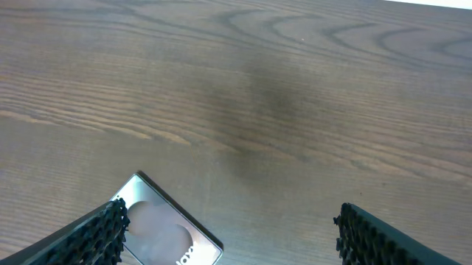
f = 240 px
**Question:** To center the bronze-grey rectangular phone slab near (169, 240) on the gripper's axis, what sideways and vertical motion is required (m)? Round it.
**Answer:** Roughly 0.09 metres left and 0.19 metres down.

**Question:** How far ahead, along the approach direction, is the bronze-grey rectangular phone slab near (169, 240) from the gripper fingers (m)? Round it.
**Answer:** Roughly 0.15 metres.

